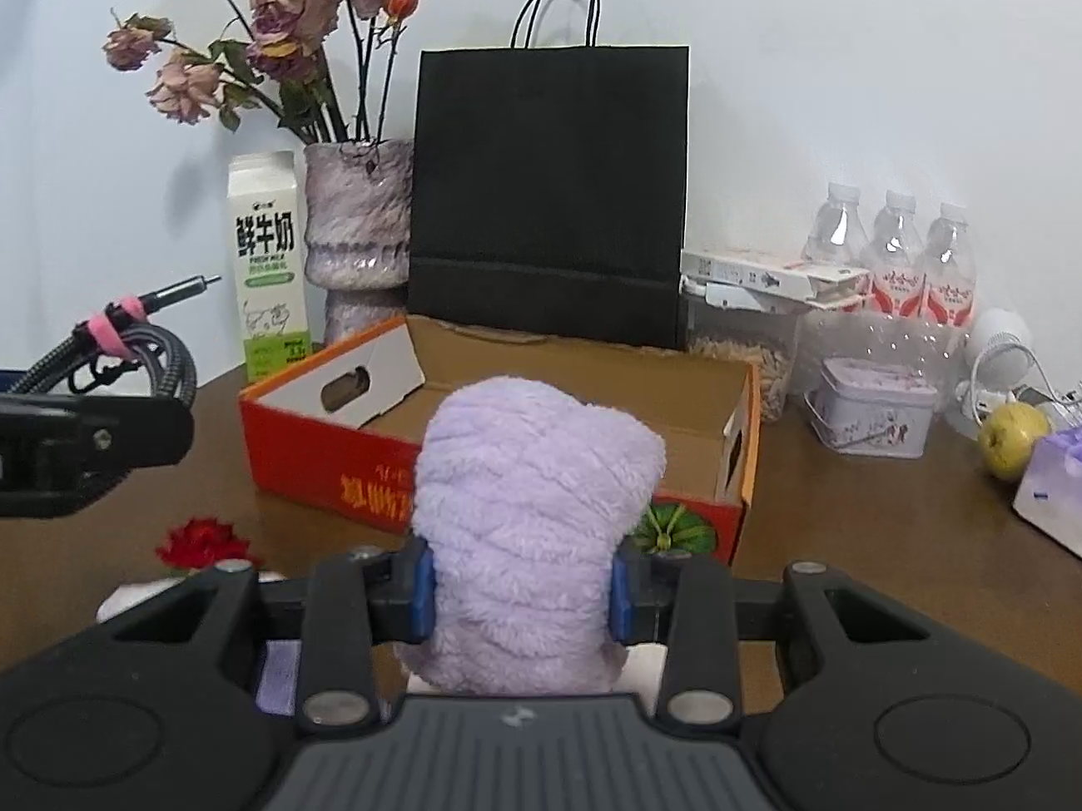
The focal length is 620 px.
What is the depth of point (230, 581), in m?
0.08
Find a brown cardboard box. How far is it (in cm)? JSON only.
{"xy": [332, 427], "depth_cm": 35.9}
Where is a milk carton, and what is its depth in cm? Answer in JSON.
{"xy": [267, 214], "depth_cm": 55.7}
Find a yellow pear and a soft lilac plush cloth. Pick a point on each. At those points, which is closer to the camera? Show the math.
Yellow pear: at (1007, 439), depth ≈ 40.1 cm
Soft lilac plush cloth: at (535, 480), depth ≈ 11.5 cm
Comparison: 11.5 < 40.1
Closer: soft lilac plush cloth
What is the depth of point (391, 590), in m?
0.10
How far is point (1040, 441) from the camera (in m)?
0.35
